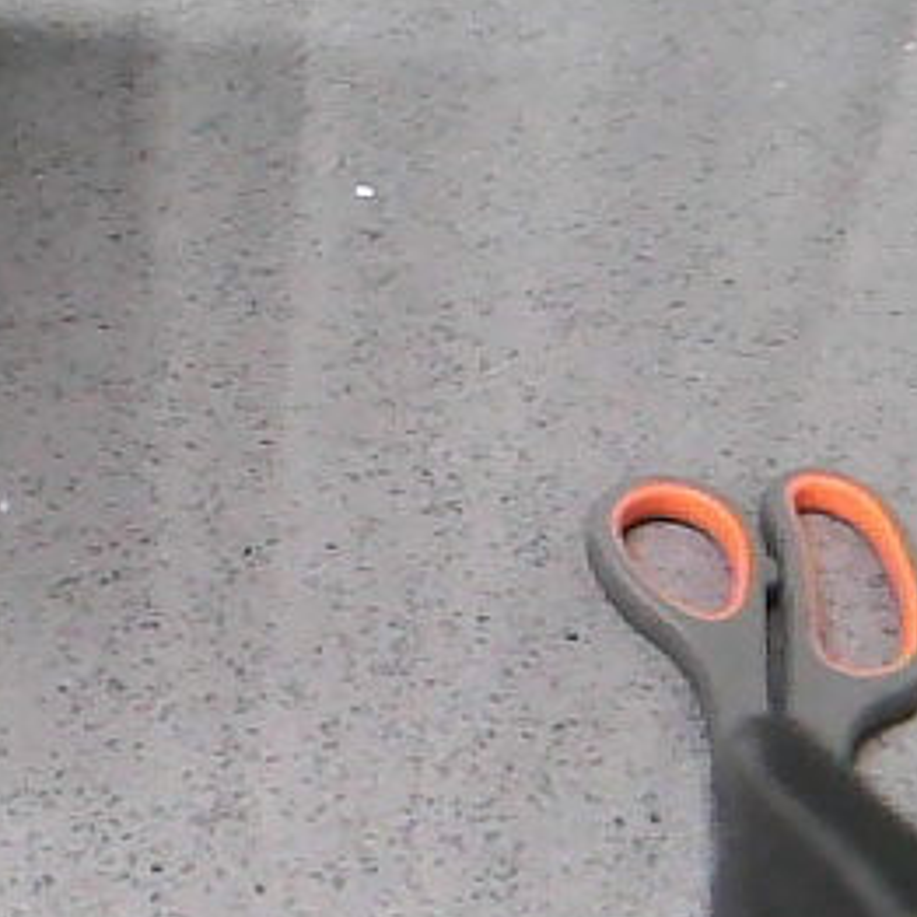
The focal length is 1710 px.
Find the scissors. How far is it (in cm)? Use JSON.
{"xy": [754, 649], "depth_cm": 36.8}
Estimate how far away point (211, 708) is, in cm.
35.9
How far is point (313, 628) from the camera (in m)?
0.378
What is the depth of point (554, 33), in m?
0.599
